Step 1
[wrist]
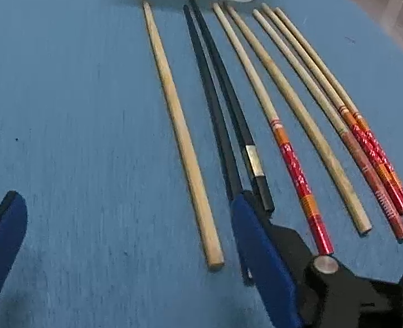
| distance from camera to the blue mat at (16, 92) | 7.1 inches. |
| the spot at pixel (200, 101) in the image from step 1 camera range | 8.1 inches. |
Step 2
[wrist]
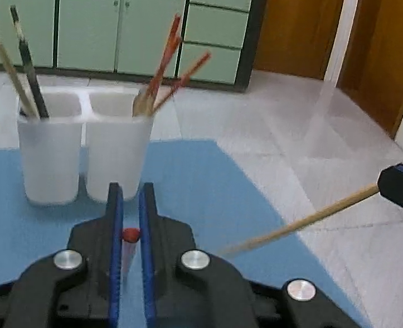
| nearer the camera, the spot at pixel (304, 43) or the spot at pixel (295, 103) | The spot at pixel (295, 103). |
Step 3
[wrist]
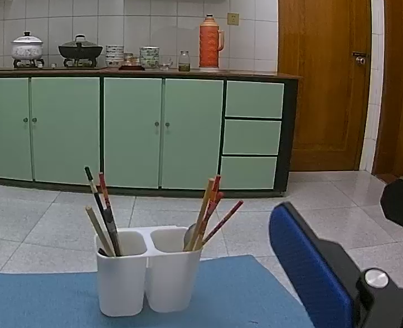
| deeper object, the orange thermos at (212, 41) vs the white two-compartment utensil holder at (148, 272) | The orange thermos. |
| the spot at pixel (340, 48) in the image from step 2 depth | 102.7 inches. |
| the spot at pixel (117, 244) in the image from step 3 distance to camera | 16.3 inches. |
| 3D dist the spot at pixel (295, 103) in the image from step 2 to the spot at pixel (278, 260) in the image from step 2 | 76.9 inches. |
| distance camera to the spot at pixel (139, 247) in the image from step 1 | 5.6 inches. |
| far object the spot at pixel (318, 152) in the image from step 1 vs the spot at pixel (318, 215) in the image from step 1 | The spot at pixel (318, 152) in the image from step 1. |
